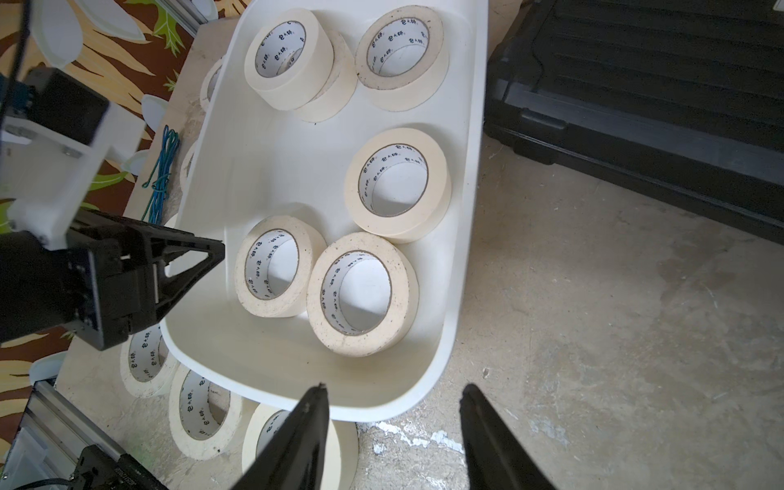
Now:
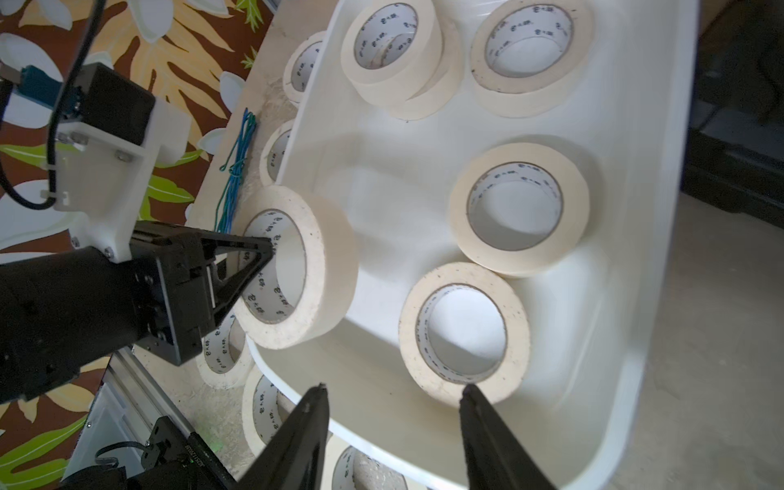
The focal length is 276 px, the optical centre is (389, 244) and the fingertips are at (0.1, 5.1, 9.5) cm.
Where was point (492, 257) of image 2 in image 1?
[378, 224]
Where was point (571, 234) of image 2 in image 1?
[435, 195]
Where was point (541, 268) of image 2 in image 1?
[417, 227]
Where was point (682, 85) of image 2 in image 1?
[480, 67]
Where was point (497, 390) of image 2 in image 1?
[386, 332]
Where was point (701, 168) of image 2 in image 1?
[515, 131]
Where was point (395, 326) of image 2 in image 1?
[303, 299]
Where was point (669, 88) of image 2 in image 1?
[473, 71]
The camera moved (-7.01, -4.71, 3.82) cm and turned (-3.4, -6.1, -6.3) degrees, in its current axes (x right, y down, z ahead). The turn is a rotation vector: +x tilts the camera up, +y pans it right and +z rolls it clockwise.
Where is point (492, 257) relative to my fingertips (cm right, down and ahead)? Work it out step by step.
Match in image 1: (378, 224)
Lens distortion: small
With the camera's turn undone = (378, 224) rotated by (3.4, 6.1, 6.3) degrees = (411, 208)
Shift in x = 411 - 492 = -81 px
Pixels from centre = 411 - 389 = 22 px
Depth = (focal length * move right - pixels from centre * move ahead) / shift = (276 * (-7.01) - 22 * 3.82) / (-81) = (-1934.76 - 84.04) / (-81) = -2018.8 / (-81) = 24.9 cm
Right of the camera = (x - centre x) * depth / focal length = (492 - 389) * 24.9 / 276 = 9.3 cm
Down from the camera = (y - centre y) * depth / focal length = (257 - 244) * 24.9 / 276 = 1.2 cm
From the fingertips = (right, down, depth) - fingertips = (9.3, 1.2, 24.9) - (0.1, 5.1, 9.5) = (9.2, -3.9, 15.4) cm
Would closing now pinch that exact spot? no
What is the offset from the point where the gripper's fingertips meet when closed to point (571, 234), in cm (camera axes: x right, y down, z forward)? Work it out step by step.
Match in image 1: (435, 195)
Lens distortion: small
With the camera's turn undone = (435, 195) rotated by (3.4, 6.1, 6.3) degrees = (473, 184)
Shift in x = 473 - 571 = -98 px
Pixels from centre = 473 - 389 = 84 px
Depth = (focal length * move right - pixels from centre * move ahead) / shift = (276 * (-7.01) - 84 * 3.82) / (-98) = (-1934.76 - 320.88) / (-98) = -2255.64 / (-98) = 23.0 cm
Right of the camera = (x - centre x) * depth / focal length = (571 - 389) * 23.0 / 276 = 15.2 cm
Down from the camera = (y - centre y) * depth / focal length = (234 - 244) * 23.0 / 276 = -0.8 cm
From the fingertips = (right, down, depth) - fingertips = (15.2, -0.8, 23.0) - (0.1, 5.1, 9.5) = (15.1, -5.9, 13.5) cm
Would closing now pinch that exact spot? no
